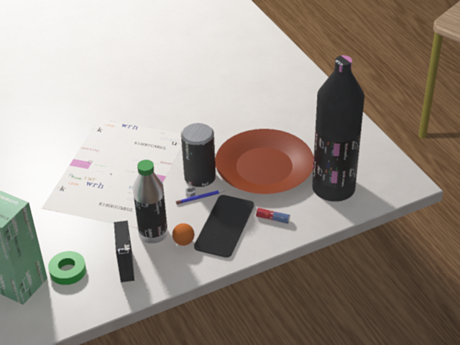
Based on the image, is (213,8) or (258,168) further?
(213,8)

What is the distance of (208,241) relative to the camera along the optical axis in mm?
1681

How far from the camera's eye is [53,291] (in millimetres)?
1607

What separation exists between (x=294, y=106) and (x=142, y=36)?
471 mm

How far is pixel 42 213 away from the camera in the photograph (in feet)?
5.766

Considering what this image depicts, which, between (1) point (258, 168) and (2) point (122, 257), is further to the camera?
(1) point (258, 168)

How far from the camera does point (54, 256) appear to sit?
1646 mm

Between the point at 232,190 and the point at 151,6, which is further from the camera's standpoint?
the point at 151,6

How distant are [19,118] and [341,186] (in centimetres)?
75.0

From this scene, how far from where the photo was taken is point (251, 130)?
1.905 meters

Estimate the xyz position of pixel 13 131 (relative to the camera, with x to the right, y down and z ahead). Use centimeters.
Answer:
(-47.8, -9.0, 195.1)

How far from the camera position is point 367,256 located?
2690 millimetres

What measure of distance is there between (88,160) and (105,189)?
10.1 cm

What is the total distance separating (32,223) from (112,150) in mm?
402

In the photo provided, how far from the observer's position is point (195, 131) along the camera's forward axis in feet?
5.730

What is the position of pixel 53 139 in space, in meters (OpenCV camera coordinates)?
(-0.385, -0.071, 1.928)

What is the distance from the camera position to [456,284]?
260.2cm
